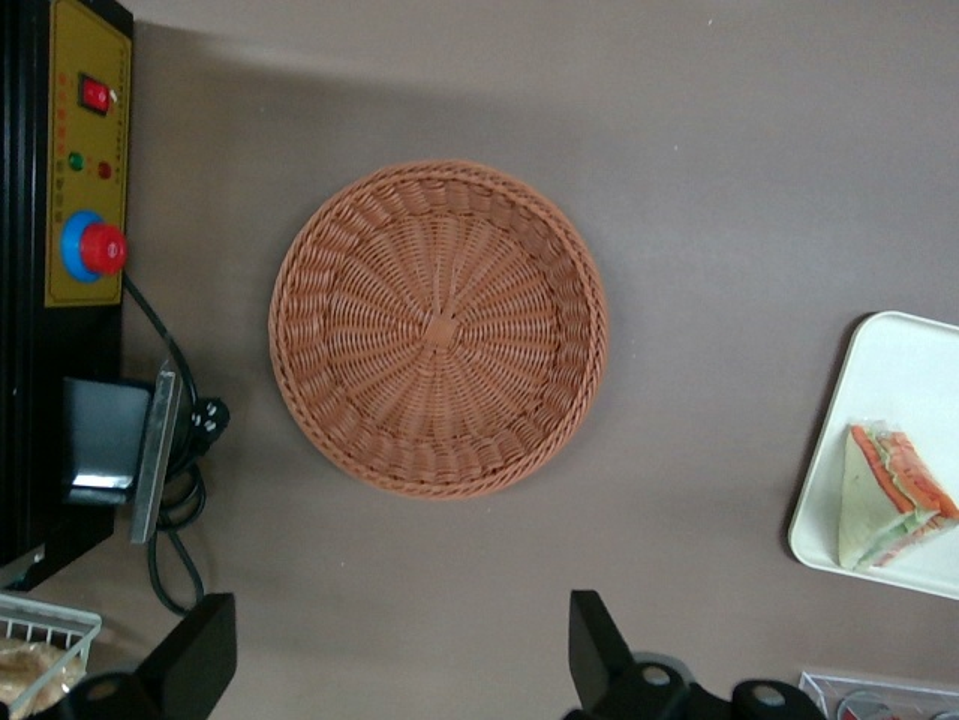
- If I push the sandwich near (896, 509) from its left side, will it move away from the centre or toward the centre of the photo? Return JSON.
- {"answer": "away from the centre"}
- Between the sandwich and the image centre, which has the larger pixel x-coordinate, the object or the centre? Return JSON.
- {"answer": "the object"}
